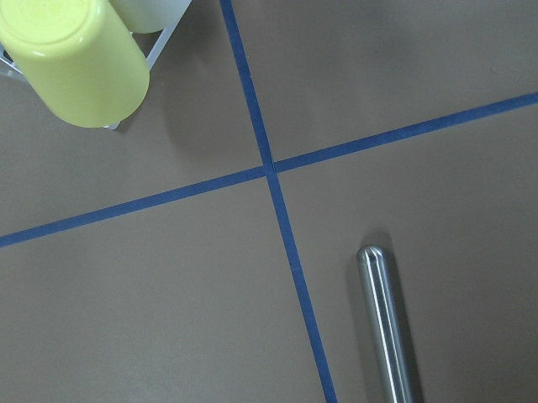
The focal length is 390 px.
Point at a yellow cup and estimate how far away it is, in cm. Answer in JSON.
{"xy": [76, 52], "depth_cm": 20.2}
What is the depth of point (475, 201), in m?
0.34
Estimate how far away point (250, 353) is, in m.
0.36
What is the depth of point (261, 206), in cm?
35.0
